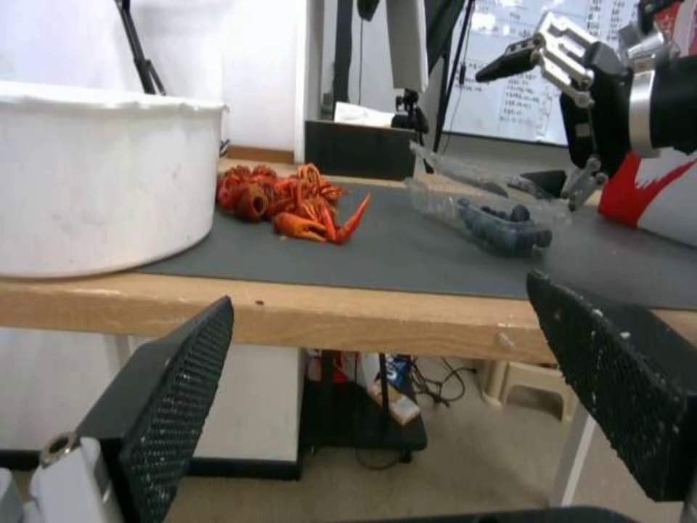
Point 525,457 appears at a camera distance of 126.8cm.
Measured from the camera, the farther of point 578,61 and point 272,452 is point 272,452.
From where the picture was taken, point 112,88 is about 78.1cm away.
